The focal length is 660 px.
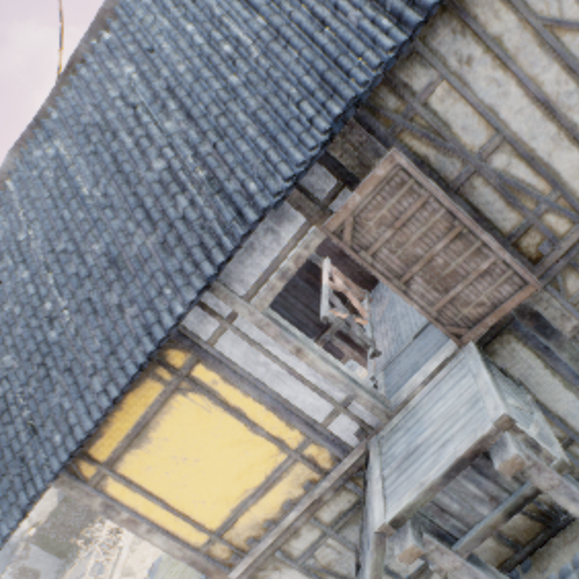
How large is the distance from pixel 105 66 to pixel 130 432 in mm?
4798

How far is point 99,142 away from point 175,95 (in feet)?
4.62

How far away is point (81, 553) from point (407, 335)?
39.6 metres

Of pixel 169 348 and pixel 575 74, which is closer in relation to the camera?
pixel 575 74

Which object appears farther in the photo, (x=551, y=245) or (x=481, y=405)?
(x=551, y=245)

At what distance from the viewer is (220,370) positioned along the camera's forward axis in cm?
807

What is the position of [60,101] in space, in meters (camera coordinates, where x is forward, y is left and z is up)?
(9.97, 3.12, 2.50)

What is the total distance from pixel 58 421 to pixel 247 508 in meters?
2.65

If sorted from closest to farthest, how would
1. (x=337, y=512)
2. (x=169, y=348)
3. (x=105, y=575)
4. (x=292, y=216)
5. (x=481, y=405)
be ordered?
1. (x=481, y=405)
2. (x=292, y=216)
3. (x=169, y=348)
4. (x=337, y=512)
5. (x=105, y=575)

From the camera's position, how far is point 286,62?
7.07 meters

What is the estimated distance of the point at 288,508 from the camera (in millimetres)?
8655

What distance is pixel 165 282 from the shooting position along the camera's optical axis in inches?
296

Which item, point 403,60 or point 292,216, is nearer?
point 403,60

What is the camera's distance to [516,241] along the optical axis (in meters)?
7.31

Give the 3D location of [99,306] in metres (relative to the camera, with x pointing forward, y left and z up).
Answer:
(8.17, 2.23, -0.27)

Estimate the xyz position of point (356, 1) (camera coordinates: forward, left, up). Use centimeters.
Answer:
(670, -68, 269)

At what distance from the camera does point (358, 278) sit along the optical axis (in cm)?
1313

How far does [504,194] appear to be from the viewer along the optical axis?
7147mm

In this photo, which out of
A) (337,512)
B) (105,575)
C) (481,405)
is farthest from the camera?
(105,575)

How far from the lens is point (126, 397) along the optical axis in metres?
8.32

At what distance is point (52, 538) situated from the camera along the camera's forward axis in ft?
148

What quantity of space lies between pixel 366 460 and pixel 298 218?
3.16 m

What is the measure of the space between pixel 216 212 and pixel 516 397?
12.7 feet
